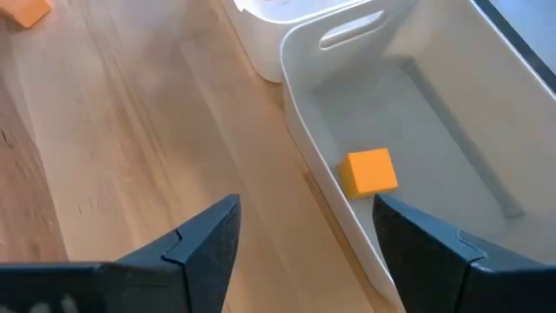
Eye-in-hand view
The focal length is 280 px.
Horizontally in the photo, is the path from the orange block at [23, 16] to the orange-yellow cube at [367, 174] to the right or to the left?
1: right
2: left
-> 1
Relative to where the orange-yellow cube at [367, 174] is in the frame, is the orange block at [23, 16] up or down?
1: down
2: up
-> 2
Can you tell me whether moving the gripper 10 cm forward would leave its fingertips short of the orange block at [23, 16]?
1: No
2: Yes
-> 2
